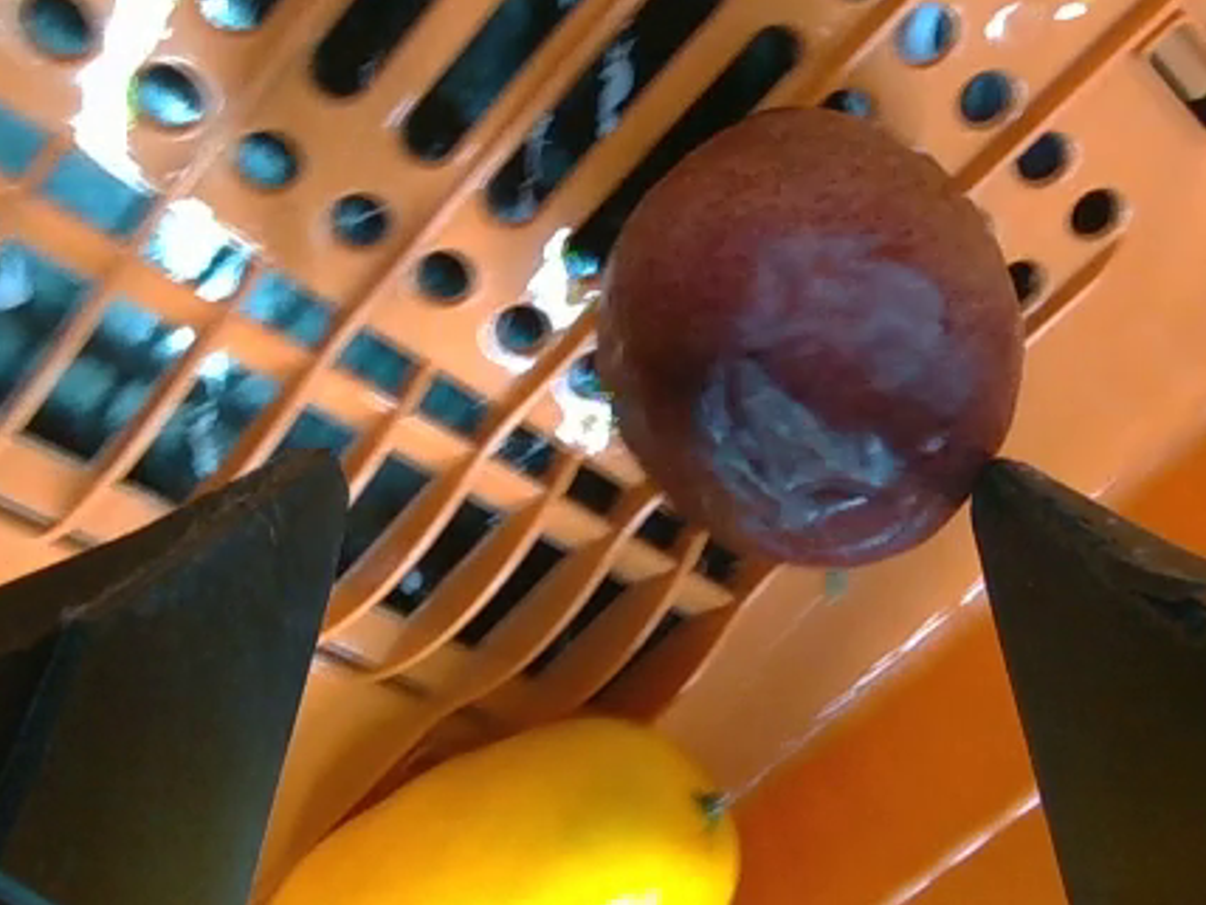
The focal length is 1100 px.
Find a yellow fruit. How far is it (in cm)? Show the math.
Location: (550, 872)
Endpoints: (300, 865), (736, 865)
Span in pixels = 736 - 300 = 436 px
Real span ≈ 8.1 cm
Distance = focal length × real span / span in pixels = 1100 × 8.1 / 436 = 20.4 cm
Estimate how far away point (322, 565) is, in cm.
14.1
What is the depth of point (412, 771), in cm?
23.8
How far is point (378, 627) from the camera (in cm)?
21.5
